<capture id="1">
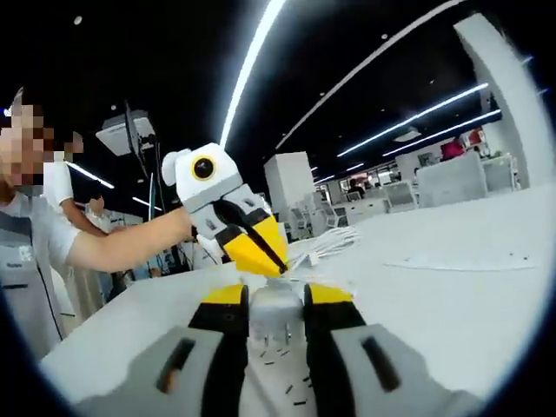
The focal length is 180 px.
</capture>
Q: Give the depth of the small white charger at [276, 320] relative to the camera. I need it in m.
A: 0.10 metres
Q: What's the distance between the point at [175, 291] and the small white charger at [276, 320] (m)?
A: 0.38 metres
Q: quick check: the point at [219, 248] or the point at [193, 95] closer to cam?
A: the point at [219, 248]
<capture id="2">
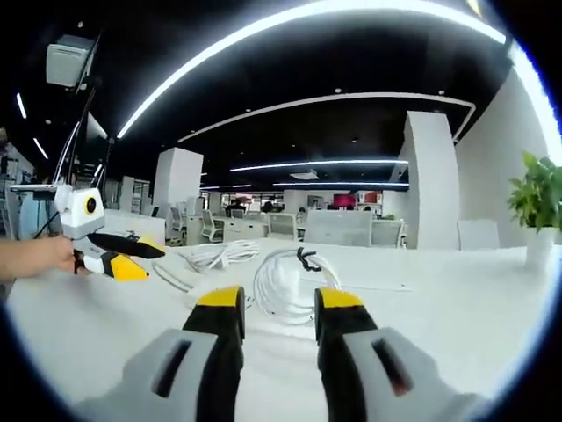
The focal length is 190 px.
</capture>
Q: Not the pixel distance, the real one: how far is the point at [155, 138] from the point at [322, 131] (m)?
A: 4.11 metres
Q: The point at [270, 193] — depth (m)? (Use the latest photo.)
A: 4.73 metres
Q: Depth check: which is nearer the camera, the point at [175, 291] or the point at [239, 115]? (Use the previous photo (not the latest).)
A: the point at [175, 291]
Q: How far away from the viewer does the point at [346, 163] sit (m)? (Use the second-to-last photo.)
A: 5.33 metres
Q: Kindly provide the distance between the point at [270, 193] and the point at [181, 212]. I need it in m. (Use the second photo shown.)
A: 2.26 metres
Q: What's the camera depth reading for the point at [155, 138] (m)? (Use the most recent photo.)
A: 3.77 metres
